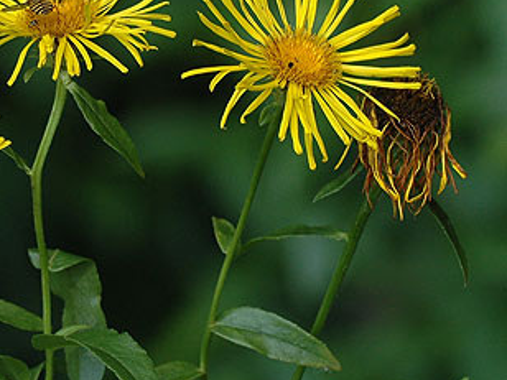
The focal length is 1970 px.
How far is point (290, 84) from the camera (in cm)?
29.0
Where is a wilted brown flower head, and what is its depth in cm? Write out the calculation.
Position in the image: (410, 145)
Endpoints: (402, 219), (422, 74)
Size in pixels = sqrt((422 - 402)^2 + (219 - 74)^2) = 146 px
Real size ≈ 2.1 cm
Distance from the camera = focal length * real size / size in pixels = 1970 * 2.1 / 146 = 28.3 cm
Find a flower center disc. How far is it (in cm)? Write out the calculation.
Position in the image: (303, 60)
Endpoints: (267, 48), (339, 71)
Size in pixels = sqrt((339 - 267)^2 + (71 - 48)^2) = 76 px
Real size ≈ 1.1 cm
Distance from the camera = focal length * real size / size in pixels = 1970 * 1.1 / 76 = 28.5 cm
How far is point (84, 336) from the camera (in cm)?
28.6
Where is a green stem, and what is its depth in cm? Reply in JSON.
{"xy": [206, 339], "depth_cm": 29.0}
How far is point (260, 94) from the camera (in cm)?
29.5
